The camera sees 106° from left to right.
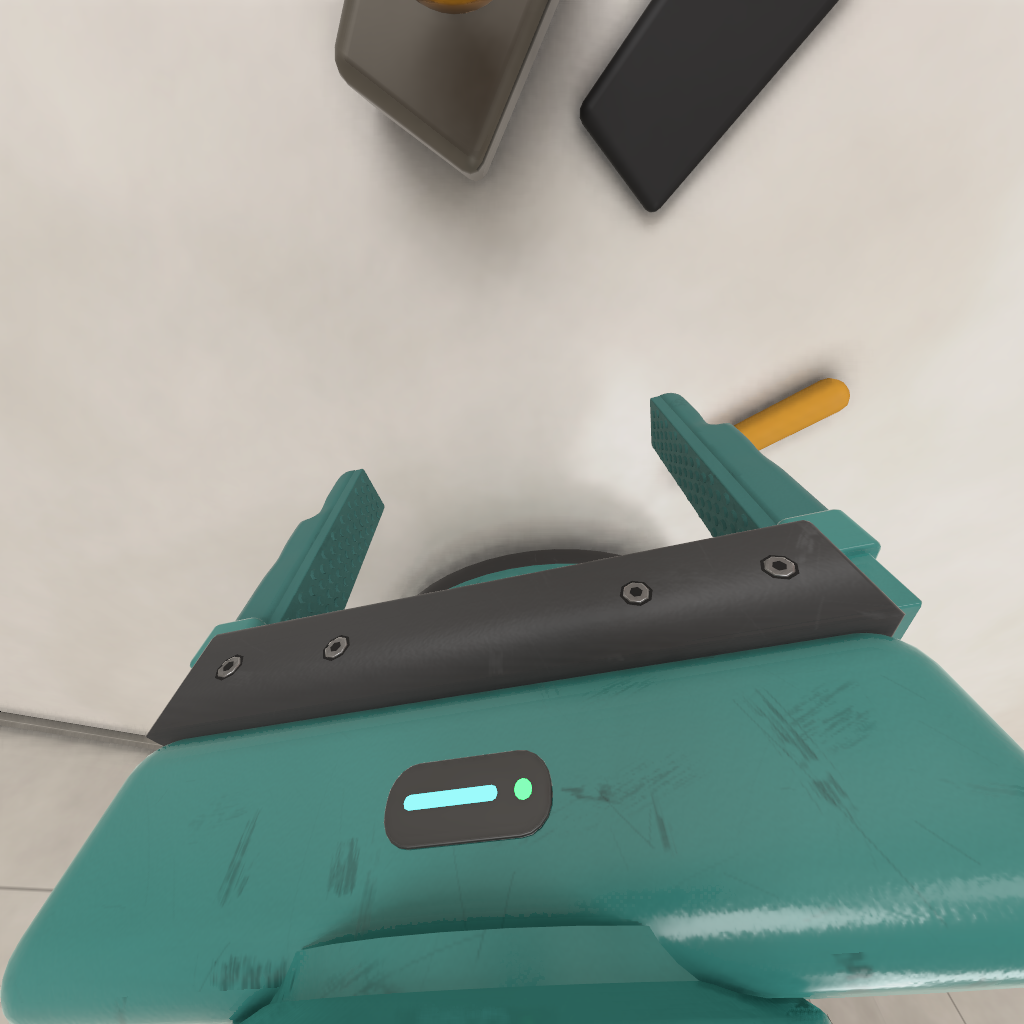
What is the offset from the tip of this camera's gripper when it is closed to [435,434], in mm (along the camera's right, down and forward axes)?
(-84, -65, 282)

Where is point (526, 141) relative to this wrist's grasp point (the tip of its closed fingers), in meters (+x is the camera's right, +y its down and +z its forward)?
(0.013, -0.255, 0.137)

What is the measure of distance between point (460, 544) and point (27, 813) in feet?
3.378

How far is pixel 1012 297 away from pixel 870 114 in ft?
0.783

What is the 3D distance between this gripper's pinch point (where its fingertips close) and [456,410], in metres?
0.285

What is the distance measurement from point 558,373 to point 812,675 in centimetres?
38.6

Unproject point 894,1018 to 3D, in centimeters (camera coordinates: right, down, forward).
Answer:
(132.5, 175.4, 133.5)

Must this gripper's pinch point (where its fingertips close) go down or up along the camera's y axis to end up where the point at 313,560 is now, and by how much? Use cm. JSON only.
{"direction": "down", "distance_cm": 3.6}

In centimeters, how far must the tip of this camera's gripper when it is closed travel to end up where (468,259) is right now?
26.9

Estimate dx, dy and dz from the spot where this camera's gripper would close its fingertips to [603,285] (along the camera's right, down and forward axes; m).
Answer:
(0.085, -0.182, 0.196)

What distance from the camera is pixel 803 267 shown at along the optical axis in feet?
1.124

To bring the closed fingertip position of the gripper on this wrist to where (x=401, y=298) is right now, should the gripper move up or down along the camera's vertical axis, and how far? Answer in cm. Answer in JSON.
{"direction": "up", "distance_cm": 17.2}

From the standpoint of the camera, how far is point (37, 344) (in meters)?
0.365

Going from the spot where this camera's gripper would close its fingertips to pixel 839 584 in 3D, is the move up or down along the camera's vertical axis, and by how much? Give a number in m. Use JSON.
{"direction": "down", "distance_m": 0.032}

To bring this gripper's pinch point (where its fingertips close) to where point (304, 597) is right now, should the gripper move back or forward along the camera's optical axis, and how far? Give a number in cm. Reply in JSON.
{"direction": "back", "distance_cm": 4.8}

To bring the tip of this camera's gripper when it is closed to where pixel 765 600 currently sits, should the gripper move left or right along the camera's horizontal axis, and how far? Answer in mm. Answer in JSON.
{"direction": "right", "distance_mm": 37}

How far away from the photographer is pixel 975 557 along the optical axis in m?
0.581

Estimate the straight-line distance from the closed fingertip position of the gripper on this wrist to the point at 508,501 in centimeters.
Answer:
34.3

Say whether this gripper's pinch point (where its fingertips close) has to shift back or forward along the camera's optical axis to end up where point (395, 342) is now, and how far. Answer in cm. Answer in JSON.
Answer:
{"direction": "forward", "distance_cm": 22.1}

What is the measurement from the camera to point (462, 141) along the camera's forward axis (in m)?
0.222
